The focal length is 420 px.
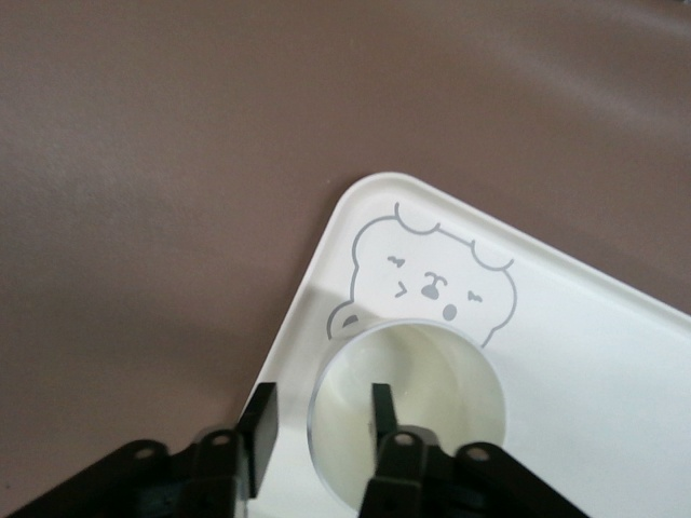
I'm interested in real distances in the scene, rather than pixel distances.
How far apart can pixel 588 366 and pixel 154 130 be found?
28.3cm

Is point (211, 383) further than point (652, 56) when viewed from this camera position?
No

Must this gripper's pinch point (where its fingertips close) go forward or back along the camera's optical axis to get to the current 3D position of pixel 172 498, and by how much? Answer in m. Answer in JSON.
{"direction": "back", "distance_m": 0.058}

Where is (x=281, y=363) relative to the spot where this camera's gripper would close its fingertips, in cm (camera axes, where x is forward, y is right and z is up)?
(6.0, -2.6, 0.9)

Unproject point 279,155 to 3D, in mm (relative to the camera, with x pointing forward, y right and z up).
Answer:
(231, -39, 60)

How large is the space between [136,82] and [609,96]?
27.7 cm

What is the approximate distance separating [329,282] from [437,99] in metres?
0.123

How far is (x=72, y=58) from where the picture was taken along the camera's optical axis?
21.7 centimetres

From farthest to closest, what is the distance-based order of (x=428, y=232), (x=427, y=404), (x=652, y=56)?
(x=652, y=56)
(x=428, y=232)
(x=427, y=404)

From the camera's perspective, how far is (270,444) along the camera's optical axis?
6.02 inches

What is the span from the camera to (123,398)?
220 mm

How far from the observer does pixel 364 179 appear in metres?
0.228

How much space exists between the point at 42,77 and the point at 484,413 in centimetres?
27.5

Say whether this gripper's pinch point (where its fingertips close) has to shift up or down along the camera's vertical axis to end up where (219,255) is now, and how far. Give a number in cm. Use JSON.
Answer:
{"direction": "up", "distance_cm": 6.7}

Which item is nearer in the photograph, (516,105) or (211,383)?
(211,383)

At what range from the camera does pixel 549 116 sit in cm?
25.2

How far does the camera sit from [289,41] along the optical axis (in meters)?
0.232

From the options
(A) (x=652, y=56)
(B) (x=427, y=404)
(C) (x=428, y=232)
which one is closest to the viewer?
(B) (x=427, y=404)

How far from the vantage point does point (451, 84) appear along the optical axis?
24.4 centimetres

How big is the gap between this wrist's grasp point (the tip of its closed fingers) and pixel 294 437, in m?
0.071

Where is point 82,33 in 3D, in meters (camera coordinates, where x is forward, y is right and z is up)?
(0.218, -0.140, 0.121)

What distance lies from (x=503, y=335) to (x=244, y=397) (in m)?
0.151

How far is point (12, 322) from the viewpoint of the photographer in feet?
0.699

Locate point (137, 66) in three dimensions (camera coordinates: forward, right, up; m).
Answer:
(0.222, -0.113, 0.106)

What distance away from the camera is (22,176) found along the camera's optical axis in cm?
21.4

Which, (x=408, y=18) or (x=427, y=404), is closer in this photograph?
(x=427, y=404)
